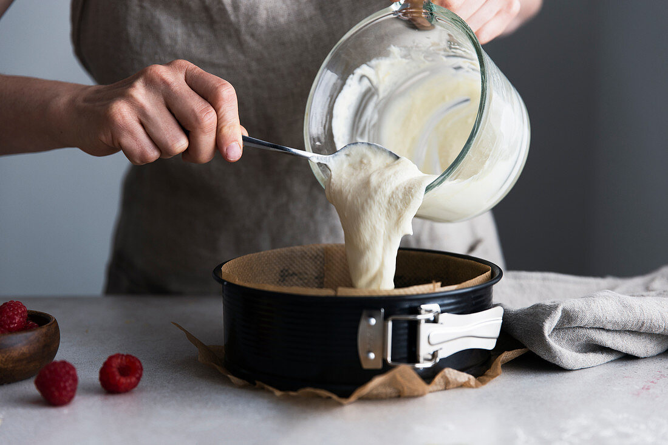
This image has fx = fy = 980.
Estimate the true distance between the metal spoon at (314,155) and the parchment paper liner at (336,281). Round it.

0.10 meters

